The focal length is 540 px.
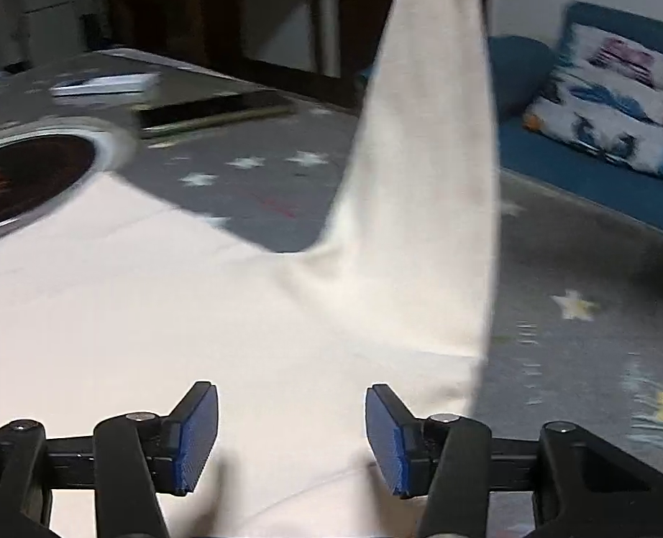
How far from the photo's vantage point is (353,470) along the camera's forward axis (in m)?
0.184

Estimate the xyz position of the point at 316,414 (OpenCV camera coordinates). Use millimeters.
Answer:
(-5, 58, 206)

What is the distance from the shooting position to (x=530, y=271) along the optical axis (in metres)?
0.295

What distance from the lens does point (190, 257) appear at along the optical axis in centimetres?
29.8

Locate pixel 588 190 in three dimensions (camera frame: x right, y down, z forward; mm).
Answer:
(575, -172, 1085)

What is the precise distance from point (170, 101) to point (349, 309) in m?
0.454

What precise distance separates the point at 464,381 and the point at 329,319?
0.228 ft

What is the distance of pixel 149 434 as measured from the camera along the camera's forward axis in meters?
0.096

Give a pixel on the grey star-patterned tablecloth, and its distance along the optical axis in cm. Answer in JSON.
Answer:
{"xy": [260, 170], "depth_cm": 41.6}

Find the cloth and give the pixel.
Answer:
[433,163]

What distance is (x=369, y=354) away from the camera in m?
0.235

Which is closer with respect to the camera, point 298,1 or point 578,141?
point 578,141

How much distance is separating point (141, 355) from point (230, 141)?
285 millimetres

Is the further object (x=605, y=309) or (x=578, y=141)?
(x=578, y=141)

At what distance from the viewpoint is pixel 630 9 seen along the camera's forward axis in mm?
1390

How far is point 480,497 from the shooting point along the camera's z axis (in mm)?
71

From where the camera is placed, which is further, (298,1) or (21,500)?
(298,1)

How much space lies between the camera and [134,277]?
0.935ft

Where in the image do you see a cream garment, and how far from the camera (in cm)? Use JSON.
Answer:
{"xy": [88, 305], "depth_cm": 26.5}

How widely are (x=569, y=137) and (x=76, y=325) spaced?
1.323 meters
